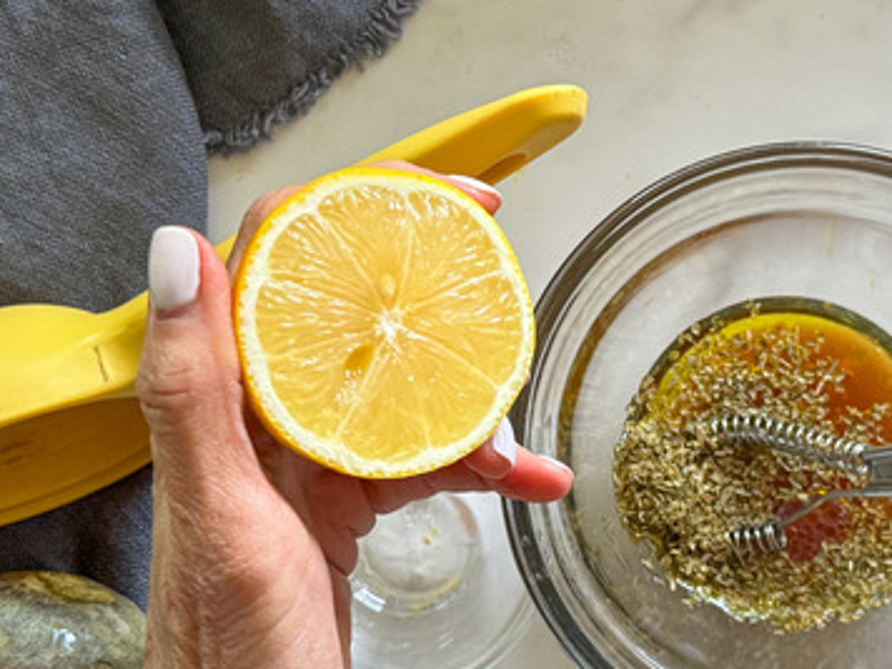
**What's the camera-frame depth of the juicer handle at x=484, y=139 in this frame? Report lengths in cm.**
Approximately 50.2 cm

